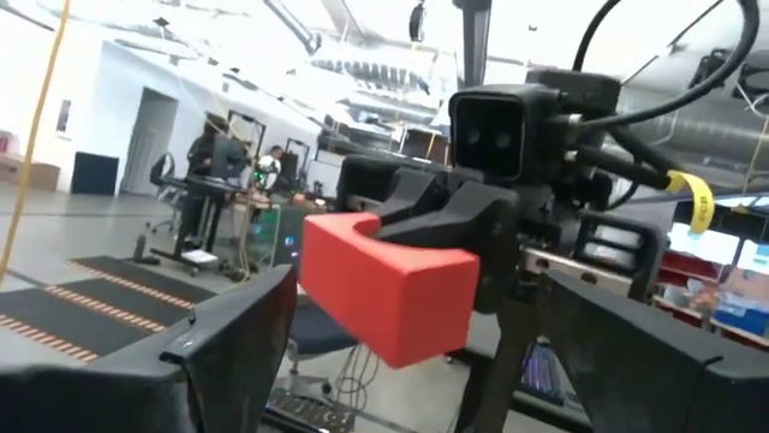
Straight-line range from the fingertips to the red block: 10 mm.
